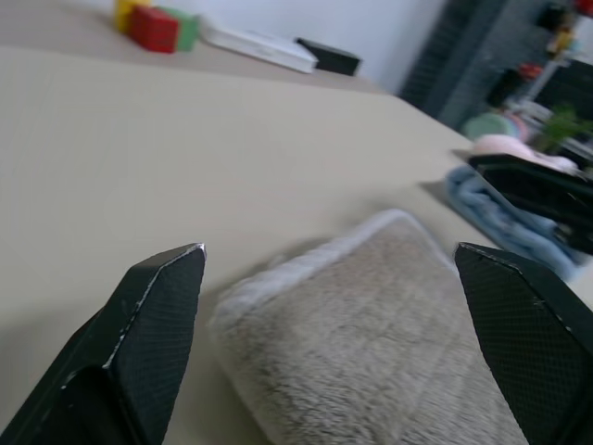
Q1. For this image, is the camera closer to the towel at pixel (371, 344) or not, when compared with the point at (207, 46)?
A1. yes

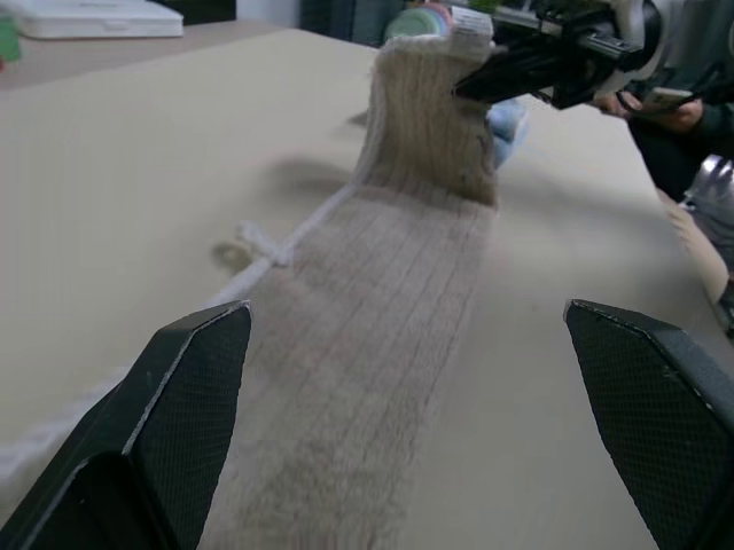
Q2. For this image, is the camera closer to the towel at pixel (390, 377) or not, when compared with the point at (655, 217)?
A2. yes

